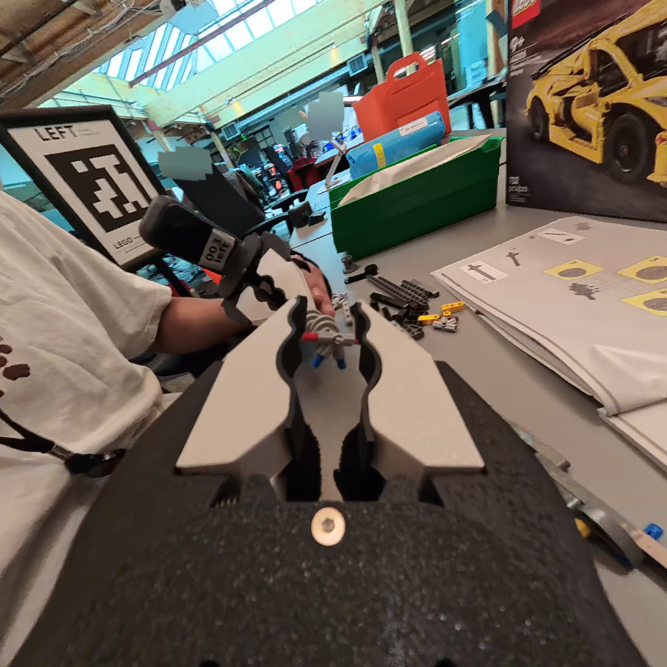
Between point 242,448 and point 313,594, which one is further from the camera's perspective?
point 242,448

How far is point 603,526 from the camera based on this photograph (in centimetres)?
12.8

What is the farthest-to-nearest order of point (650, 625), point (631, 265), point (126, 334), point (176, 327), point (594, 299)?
point (176, 327) → point (126, 334) → point (631, 265) → point (594, 299) → point (650, 625)

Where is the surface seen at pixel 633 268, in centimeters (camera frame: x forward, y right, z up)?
(25.6, 27.4, 6.0)

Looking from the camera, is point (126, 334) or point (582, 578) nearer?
point (582, 578)

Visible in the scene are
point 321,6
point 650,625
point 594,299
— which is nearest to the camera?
point 650,625

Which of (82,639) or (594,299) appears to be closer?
(82,639)

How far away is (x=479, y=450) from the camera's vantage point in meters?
0.066

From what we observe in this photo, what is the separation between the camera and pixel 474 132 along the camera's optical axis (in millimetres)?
987

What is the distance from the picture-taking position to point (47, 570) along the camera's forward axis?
19.0 centimetres

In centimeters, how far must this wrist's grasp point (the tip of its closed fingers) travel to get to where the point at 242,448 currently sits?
9.8

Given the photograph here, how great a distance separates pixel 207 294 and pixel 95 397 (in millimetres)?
3176

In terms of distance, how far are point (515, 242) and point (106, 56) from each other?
230.87 inches

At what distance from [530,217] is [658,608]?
1.421 ft

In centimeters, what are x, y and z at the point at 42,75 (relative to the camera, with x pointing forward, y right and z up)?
(376.4, -391.8, 347.4)

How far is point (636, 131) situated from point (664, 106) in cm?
2.5

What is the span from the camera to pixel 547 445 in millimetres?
176

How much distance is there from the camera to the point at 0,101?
3.777 metres

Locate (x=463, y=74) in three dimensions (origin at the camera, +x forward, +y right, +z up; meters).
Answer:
(4.725, 2.196, 4.372)

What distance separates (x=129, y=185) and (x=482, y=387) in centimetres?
81.9

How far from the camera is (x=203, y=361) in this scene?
1.563 ft

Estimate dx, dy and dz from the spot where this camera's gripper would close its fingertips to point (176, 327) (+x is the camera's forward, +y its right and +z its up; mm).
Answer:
(275, -239, -6)

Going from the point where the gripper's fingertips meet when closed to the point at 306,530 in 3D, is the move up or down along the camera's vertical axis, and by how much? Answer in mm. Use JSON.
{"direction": "down", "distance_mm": 50}

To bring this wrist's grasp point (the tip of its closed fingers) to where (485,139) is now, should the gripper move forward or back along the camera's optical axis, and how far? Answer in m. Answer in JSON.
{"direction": "forward", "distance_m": 0.280}

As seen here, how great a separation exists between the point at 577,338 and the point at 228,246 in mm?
316

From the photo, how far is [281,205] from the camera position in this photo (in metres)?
1.621

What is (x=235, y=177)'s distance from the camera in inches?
113.18
